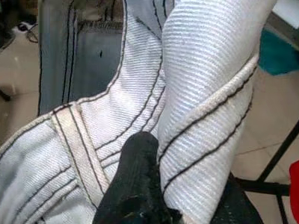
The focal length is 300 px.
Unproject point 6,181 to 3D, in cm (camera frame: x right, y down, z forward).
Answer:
(-5.6, 2.8, 11.5)

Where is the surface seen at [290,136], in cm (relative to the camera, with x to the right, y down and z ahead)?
(36.5, 6.5, 76.8)

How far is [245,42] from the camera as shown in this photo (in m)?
0.062

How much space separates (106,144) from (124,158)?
0.036 m

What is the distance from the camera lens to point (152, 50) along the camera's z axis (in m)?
0.106

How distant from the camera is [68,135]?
107 millimetres

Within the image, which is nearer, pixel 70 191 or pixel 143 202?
pixel 143 202

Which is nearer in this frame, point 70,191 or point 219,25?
point 219,25

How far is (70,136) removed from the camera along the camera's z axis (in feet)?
0.352

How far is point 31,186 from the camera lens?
0.107 meters

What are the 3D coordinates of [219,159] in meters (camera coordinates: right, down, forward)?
(0.014, 0.010, 0.060)

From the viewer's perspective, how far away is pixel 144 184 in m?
0.060

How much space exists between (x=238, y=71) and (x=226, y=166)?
0.78 inches

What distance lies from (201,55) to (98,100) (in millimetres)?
62

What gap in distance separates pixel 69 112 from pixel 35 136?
15 mm

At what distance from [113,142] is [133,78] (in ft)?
0.082

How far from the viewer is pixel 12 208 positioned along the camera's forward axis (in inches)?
4.47

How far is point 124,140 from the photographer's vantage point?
10.6 centimetres

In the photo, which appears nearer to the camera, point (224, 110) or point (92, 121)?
point (224, 110)

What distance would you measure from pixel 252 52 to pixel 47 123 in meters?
0.076

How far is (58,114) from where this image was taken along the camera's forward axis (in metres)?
0.109
